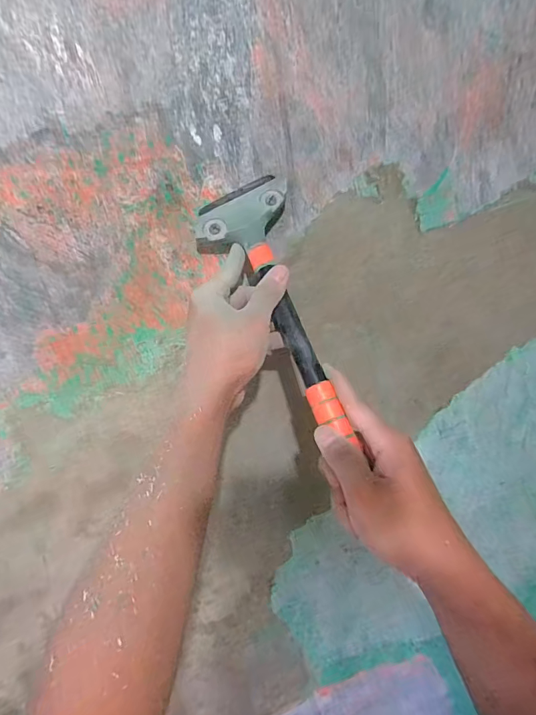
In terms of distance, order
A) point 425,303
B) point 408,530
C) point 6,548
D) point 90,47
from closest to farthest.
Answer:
point 408,530 < point 90,47 < point 6,548 < point 425,303

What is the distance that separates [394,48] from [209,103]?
207 mm

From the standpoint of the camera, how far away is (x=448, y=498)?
60.7 cm

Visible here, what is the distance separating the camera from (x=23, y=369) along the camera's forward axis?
1.229 feet

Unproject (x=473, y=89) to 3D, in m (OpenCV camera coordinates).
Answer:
(0.233, -0.303, 0.459)

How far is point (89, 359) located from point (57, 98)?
0.730ft

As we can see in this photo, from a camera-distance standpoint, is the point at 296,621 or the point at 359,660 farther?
the point at 359,660

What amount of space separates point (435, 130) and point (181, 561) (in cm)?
49.9

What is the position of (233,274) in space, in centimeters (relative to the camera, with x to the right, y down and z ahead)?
(-3.1, -7.4, 36.4)

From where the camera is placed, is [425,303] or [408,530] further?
[425,303]

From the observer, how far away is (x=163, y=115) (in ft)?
1.19

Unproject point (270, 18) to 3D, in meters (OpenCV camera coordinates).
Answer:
(0.002, -0.310, 0.370)

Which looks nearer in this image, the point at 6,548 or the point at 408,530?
the point at 408,530

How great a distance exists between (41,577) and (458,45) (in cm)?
71.4

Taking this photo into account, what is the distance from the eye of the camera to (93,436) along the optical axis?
40.9cm

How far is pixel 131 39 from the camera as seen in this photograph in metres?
0.34

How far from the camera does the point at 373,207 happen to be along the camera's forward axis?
45.2 centimetres

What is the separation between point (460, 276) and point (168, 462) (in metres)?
0.42

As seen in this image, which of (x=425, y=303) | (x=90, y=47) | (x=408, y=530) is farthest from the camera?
(x=425, y=303)

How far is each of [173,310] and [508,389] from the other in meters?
0.50

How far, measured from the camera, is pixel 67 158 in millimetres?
346

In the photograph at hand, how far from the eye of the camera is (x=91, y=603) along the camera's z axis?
25.5 cm

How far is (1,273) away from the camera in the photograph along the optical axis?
0.35 meters
